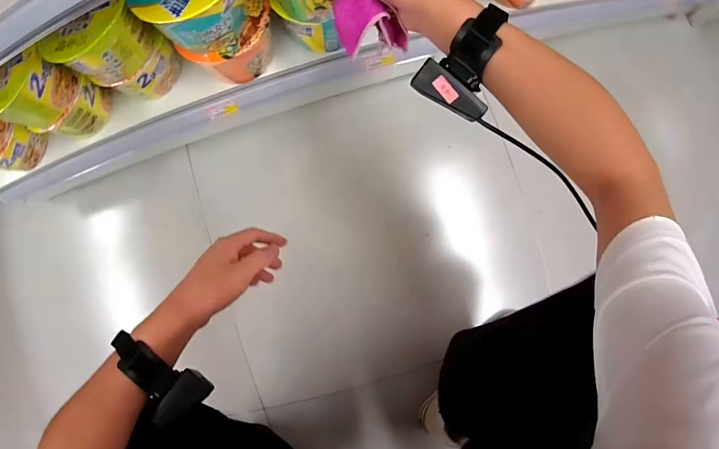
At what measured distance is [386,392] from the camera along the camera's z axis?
71.3 cm

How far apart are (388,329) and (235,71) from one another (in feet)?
1.682

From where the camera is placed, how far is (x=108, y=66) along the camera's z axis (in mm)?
394

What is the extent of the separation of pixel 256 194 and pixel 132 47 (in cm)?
37.5

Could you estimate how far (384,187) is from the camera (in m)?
0.766

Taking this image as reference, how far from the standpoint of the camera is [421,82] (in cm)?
34.0

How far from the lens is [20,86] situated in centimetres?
33.6

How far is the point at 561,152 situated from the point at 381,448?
622mm

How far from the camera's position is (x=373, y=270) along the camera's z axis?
75.5cm

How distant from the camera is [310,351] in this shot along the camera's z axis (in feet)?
2.362

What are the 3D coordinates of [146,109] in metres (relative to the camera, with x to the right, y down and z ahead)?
(-0.329, -0.177, 0.552)

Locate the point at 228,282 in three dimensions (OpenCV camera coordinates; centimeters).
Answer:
(-12.5, 5.8, 37.8)

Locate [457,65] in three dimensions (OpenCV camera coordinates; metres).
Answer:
(0.089, -0.137, 0.331)

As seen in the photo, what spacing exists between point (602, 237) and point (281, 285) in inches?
22.28

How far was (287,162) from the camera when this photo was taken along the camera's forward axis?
2.450ft

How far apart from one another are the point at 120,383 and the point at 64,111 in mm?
393

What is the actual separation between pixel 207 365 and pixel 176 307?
0.438m

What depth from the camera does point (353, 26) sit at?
356mm
